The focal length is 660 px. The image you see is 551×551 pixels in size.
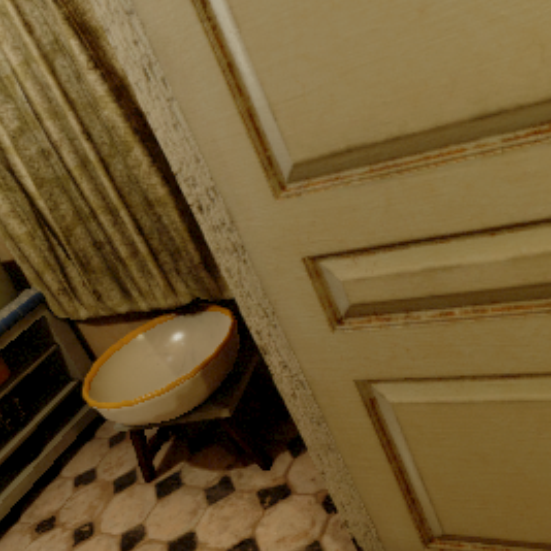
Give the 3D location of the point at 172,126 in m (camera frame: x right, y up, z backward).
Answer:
(-0.24, 0.35, -1.54)

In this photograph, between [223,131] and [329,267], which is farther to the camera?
[329,267]

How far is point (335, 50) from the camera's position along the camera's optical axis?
4.07ft

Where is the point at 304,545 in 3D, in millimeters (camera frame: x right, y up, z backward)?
(103, -938, -2307)

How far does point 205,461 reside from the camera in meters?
2.96

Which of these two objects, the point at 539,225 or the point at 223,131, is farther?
the point at 223,131

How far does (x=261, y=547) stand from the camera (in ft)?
7.81

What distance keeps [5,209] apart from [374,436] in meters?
2.20

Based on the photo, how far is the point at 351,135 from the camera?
132cm

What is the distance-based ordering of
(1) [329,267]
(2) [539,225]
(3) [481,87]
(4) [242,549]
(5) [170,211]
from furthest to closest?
(5) [170,211] > (4) [242,549] > (1) [329,267] > (2) [539,225] > (3) [481,87]

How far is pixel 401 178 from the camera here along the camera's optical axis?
1322 mm

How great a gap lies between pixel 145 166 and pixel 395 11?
158 centimetres

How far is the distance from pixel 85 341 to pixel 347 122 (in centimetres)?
266

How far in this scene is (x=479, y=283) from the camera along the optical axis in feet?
4.51

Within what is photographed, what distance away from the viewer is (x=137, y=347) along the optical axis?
10.1 ft

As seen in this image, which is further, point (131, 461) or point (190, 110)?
point (131, 461)

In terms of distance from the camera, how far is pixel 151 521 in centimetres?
275

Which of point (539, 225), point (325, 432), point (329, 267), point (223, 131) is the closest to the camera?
point (539, 225)

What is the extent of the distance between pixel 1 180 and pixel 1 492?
1467 mm

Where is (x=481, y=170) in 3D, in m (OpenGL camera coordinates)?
(0.39, 0.20, -1.24)

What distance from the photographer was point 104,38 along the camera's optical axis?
2361mm

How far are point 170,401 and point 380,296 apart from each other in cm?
127

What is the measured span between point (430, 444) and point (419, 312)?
15.6 inches
